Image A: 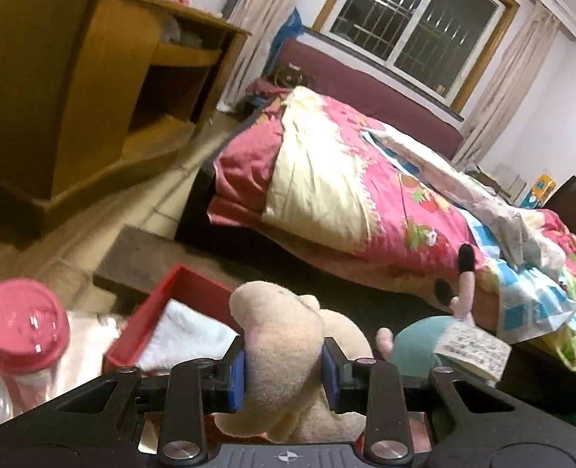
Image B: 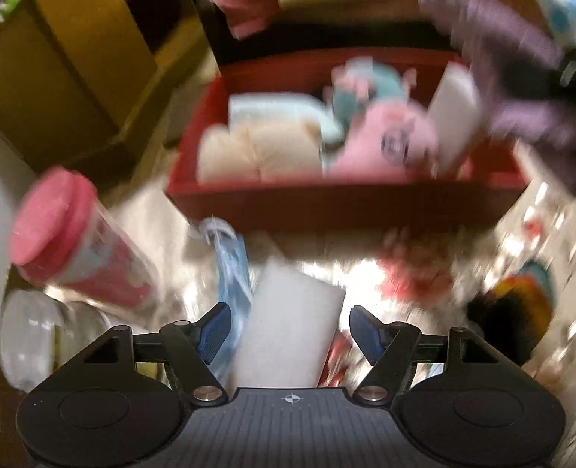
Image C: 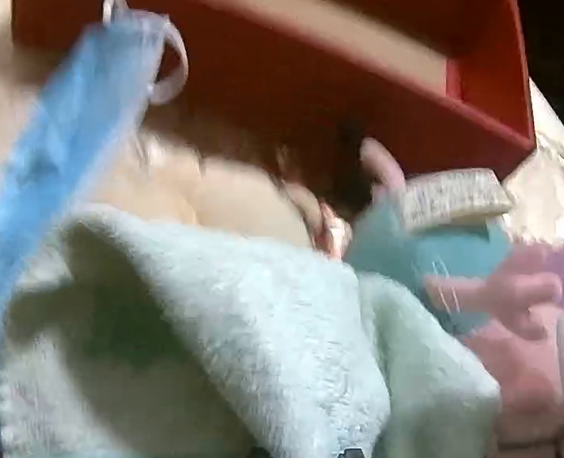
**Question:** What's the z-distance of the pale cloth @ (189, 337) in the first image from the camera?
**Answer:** About 39.3 centimetres.

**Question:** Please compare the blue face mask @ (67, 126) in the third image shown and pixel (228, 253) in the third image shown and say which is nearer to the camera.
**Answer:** Pixel (228, 253) in the third image shown.

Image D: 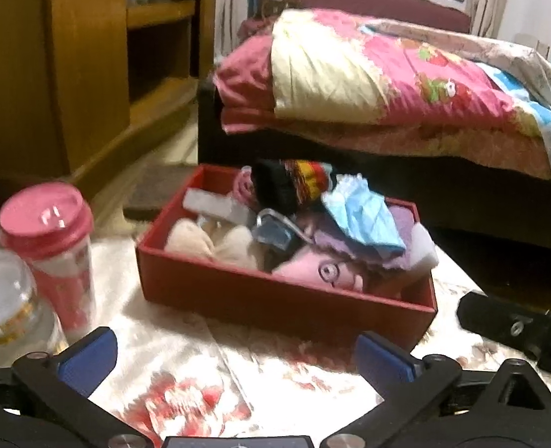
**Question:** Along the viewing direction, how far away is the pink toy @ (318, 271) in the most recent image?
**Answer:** About 33.1 centimetres.

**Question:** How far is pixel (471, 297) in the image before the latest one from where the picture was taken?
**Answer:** About 19.0 centimetres.

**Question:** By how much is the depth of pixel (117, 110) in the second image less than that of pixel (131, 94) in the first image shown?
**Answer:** 24.8 centimetres.

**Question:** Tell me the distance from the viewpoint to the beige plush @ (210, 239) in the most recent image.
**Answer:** About 35.0 centimetres.

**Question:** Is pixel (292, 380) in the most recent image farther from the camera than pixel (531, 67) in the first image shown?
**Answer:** No.

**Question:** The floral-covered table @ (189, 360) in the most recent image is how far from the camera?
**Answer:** About 30.5 centimetres.

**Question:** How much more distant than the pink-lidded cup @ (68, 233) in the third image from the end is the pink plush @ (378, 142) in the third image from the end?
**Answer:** About 6.4 centimetres.

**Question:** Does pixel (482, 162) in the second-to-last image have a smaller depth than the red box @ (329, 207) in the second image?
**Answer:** No.

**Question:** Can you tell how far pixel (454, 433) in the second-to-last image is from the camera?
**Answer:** About 15.3 centimetres.

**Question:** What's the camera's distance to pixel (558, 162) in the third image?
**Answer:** About 40.1 centimetres.

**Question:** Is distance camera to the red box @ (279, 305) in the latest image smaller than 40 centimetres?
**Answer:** Yes.

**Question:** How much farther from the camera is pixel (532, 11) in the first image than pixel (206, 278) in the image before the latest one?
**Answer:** 201.5 centimetres.

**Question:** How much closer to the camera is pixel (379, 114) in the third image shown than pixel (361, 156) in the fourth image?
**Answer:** 34.4 centimetres.

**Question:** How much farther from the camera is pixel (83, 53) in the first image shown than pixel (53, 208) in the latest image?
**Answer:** 29.1 centimetres.

